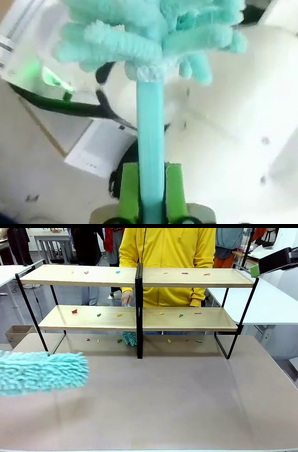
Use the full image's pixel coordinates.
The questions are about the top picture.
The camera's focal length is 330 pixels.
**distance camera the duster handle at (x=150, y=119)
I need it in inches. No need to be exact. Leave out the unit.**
5

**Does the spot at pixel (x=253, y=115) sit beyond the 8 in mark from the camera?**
Yes

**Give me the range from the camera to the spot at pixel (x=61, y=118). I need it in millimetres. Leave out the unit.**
1134

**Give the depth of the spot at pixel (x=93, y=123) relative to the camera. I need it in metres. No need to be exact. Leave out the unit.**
1.05

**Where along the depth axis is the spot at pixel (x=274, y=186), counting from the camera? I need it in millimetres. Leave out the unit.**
293

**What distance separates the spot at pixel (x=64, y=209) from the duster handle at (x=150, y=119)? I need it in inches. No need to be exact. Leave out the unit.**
77

